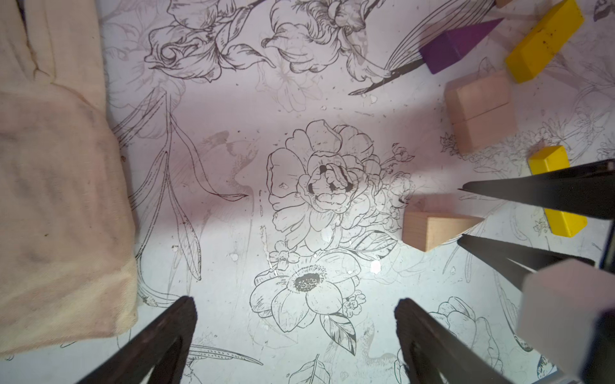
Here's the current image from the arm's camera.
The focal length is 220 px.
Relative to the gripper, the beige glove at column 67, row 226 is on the left.
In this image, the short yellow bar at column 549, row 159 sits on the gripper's right.
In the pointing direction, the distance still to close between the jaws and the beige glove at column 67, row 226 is 55 millimeters.
